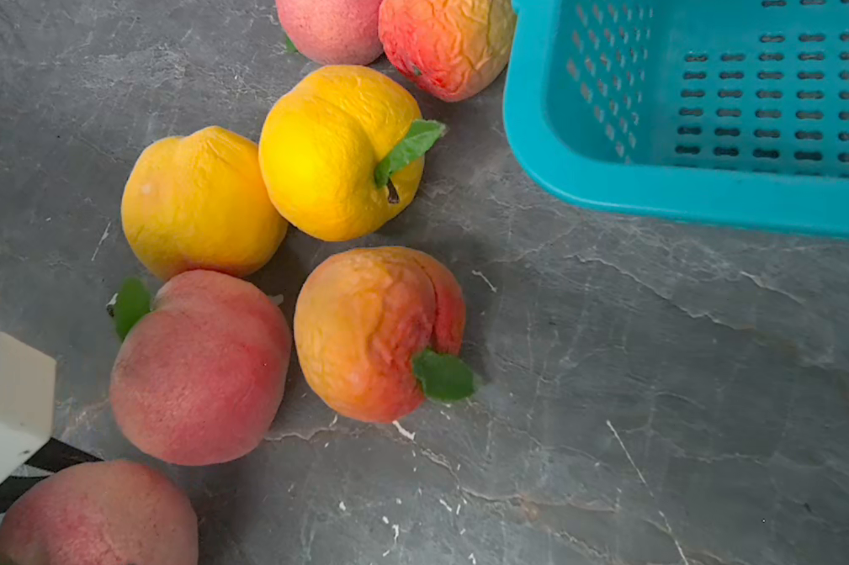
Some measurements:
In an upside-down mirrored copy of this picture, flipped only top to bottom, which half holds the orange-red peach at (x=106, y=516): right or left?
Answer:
left
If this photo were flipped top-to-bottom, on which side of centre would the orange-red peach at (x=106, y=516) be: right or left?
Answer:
left
